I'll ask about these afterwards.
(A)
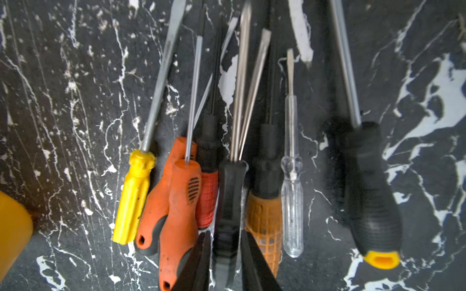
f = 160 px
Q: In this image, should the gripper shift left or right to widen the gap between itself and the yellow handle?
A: Right
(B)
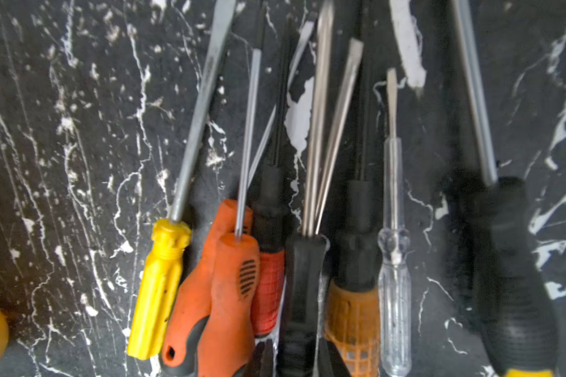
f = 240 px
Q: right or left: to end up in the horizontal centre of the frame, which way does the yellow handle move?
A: Right
